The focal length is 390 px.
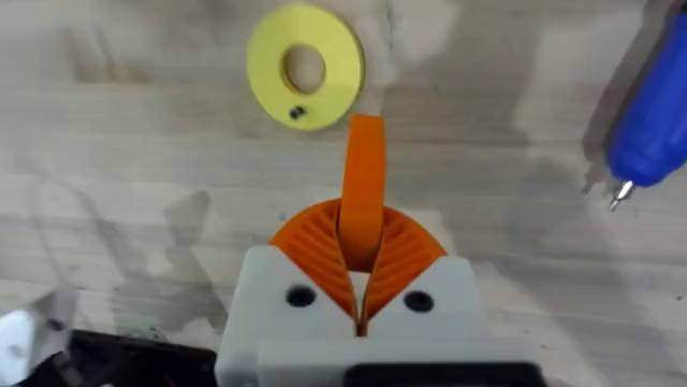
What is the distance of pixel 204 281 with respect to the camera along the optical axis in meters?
0.412

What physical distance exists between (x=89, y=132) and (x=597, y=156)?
0.450 meters

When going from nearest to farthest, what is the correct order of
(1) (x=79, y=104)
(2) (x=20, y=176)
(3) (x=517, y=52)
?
1. (3) (x=517, y=52)
2. (1) (x=79, y=104)
3. (2) (x=20, y=176)

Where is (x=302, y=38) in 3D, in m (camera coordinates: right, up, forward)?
(-0.035, 0.115, 0.301)

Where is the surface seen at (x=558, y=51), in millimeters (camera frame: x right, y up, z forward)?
(152, 99, 283)

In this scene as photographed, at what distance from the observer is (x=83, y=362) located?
47.4 cm

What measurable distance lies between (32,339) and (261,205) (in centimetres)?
18.8

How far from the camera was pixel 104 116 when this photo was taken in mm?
373

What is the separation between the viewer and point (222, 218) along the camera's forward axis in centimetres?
38.3

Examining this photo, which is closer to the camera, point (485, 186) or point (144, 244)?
point (485, 186)

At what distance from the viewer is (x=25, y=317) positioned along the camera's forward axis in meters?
0.231

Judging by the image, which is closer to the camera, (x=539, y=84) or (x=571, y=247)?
(x=539, y=84)

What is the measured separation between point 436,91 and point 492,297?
0.625ft

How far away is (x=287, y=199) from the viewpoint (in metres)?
0.363

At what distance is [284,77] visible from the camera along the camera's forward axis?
31.9cm

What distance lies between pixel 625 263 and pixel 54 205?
1.800 feet

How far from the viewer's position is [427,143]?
321mm

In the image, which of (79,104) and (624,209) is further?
(79,104)

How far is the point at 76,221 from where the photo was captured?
419mm

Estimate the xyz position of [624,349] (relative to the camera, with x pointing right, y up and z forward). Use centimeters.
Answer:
(24.0, -14.1, 34.1)

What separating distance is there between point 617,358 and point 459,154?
9.25 inches

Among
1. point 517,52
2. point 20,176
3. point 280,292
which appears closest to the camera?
point 280,292

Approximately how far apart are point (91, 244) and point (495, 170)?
1.372 feet
